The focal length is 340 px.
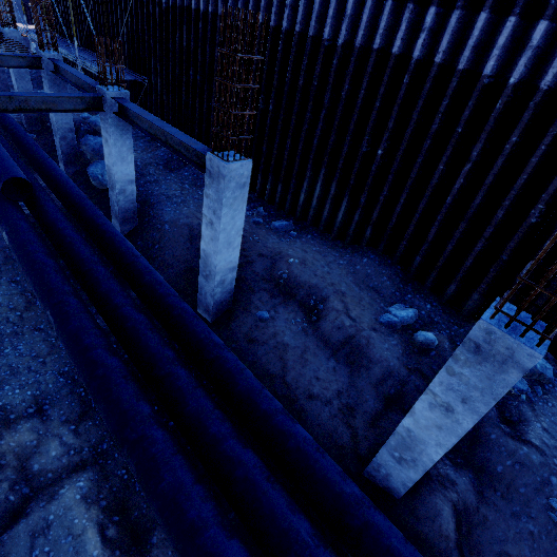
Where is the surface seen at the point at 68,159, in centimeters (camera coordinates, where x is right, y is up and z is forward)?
(-834, 470, 1288)

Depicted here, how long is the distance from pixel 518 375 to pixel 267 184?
31.7ft

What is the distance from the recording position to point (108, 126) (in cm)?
873

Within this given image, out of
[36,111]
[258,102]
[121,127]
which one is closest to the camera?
[36,111]

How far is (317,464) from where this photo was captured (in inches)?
194

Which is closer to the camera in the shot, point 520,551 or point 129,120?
point 520,551

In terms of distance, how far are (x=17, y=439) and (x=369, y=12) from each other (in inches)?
438

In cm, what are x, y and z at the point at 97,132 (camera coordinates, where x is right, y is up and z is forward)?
(-855, 690, 1536)

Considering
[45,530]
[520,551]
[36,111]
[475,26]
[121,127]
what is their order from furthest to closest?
1. [121,127]
2. [36,111]
3. [475,26]
4. [520,551]
5. [45,530]

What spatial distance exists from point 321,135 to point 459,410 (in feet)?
25.5

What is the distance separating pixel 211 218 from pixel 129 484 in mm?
5056

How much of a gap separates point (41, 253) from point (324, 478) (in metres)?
7.17

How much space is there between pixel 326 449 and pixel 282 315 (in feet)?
9.76

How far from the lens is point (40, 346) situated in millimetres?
7728

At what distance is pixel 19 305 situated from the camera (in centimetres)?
859

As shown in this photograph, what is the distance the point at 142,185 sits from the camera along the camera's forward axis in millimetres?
12333

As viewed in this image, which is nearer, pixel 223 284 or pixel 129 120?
pixel 223 284

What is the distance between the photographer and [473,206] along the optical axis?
7.37m

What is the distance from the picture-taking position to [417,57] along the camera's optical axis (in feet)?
23.4

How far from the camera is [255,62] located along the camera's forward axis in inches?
400

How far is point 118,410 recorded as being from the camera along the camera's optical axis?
4980 millimetres

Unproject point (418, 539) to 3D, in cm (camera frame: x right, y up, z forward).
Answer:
(205, -385, 521)

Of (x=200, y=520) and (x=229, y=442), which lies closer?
(x=200, y=520)
